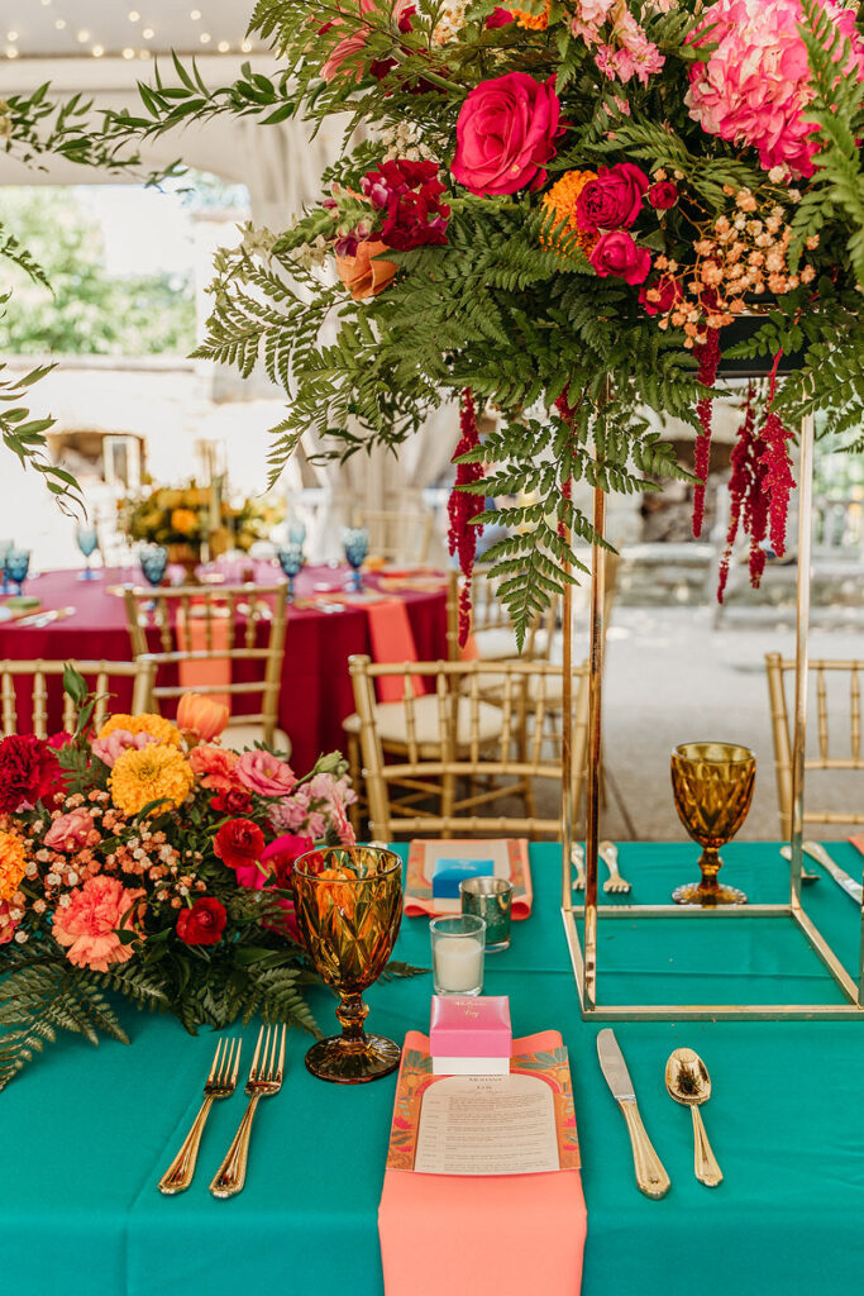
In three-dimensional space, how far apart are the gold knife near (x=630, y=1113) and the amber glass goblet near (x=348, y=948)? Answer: 24 centimetres
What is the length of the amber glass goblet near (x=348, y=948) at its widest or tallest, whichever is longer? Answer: 18 centimetres
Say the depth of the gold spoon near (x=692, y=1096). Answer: 126 centimetres
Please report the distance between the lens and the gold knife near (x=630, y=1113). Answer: 124 centimetres
